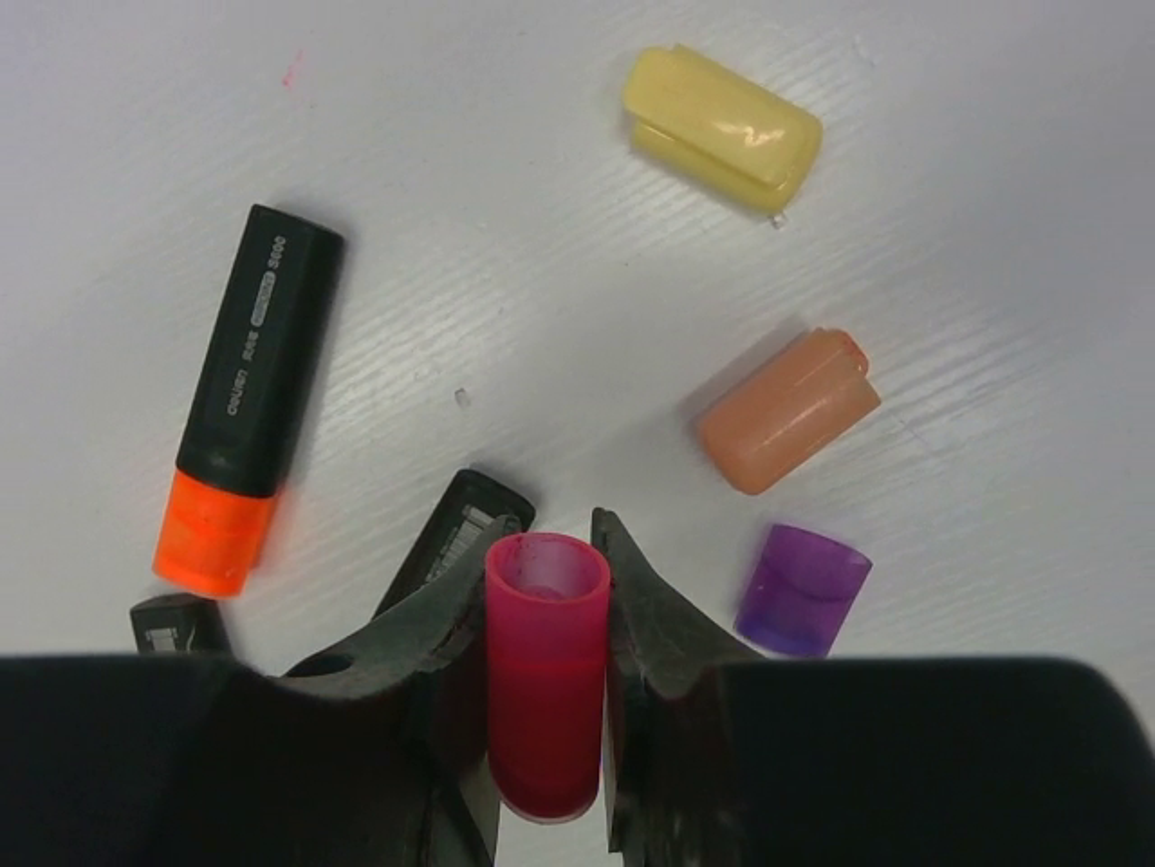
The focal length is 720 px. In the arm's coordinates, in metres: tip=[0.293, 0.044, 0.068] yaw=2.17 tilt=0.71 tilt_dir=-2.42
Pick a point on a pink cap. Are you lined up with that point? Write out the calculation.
Pink cap: at (547, 582)
Going straight down, the gripper lands at: (580, 479)
Gap right in the image ≈ 0.005 m (measured parallel to the ground, though from here the point appears left of the landing spot)
Gap up in the image ≈ 0.004 m
Image right, in the arm's axes = (cos(yaw), sin(yaw)) = (cos(2.17), sin(2.17)) = (-0.564, 0.826)
Image up, in the arm's axes = (-sin(yaw), cos(yaw)) = (-0.826, -0.564)
Move = gap right * image right + gap up * image up = 0.005 * (-0.564, 0.826) + 0.004 * (-0.826, -0.564) = (-0.006, 0.002) m
Goal = tip + move = (0.293, 0.044) + (-0.006, 0.002) = (0.287, 0.046) m
Length of the move = sqrt((-0.006)^2 + 0.002^2) = 0.006 m
Lined up (within 0.02 m)? 0.006 < 0.02, so yes
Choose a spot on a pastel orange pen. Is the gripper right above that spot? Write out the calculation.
Pastel orange pen: at (239, 441)
Going straight down, the gripper lands at: (580, 479)
Gap right in the image ≈ -0.087 m
Gap up in the image ≈ 0.013 m
Image right, in the arm's axes = (cos(yaw), sin(yaw)) = (cos(2.17), sin(2.17)) = (-0.564, 0.826)
Image up, in the arm's axes = (-sin(yaw), cos(yaw)) = (-0.826, -0.564)
Move = gap right * image right + gap up * image up = -0.087 * (-0.564, 0.826) + 0.013 * (-0.826, -0.564) = (0.038, -0.079) m
Goal = tip + move = (0.293, 0.044) + (0.038, -0.079) = (0.331, -0.035) m
Length of the move = sqrt(0.038^2 + (-0.079)^2) = 0.088 m
Lined up (within 0.02 m)? 0.088 >= 0.02, so no
